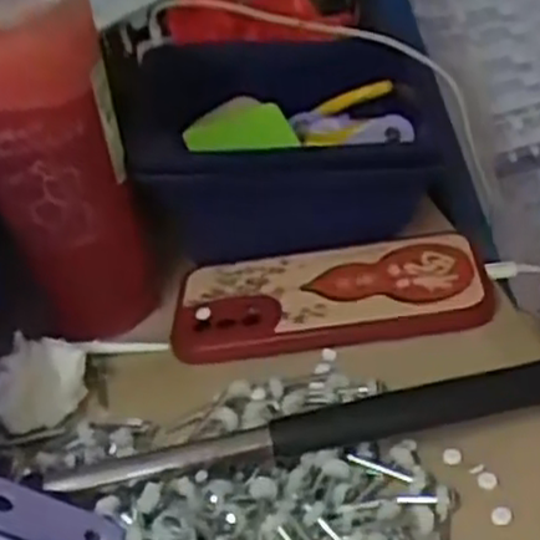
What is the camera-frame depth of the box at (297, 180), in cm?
50.2
